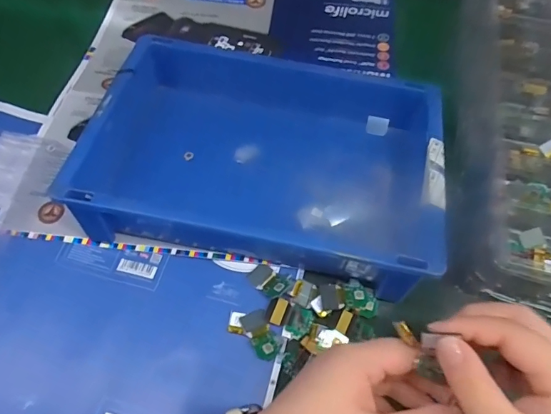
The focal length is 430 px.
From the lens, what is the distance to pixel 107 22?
0.561m

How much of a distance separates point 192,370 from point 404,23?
911mm

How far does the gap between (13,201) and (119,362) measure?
185 mm

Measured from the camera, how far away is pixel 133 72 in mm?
419

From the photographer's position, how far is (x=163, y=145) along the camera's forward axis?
1.345 feet

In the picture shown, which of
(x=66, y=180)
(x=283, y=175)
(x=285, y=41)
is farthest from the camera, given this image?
(x=285, y=41)

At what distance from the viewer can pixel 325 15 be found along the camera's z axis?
59.0 centimetres

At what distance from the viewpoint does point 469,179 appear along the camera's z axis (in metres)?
0.411

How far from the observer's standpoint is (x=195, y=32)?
561mm

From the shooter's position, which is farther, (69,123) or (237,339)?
(69,123)

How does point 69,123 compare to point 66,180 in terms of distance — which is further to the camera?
point 69,123

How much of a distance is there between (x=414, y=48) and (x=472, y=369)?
89.9cm

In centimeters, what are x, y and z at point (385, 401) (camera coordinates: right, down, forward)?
(7.6, 13.4, 30.0)

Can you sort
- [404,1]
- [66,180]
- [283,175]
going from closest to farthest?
[66,180], [283,175], [404,1]

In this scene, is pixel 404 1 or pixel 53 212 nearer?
pixel 53 212

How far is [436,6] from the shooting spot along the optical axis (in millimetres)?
941

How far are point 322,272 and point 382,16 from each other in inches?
15.69

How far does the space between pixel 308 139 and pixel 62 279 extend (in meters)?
0.263

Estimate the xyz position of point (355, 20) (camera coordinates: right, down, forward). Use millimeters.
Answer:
(109, -253, 589)

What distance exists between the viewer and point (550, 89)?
45.8 cm

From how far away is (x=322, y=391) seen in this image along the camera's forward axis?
0.253 m

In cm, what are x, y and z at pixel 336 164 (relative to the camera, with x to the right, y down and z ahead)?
(6.2, -4.3, 44.2)

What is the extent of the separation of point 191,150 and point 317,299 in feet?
0.613
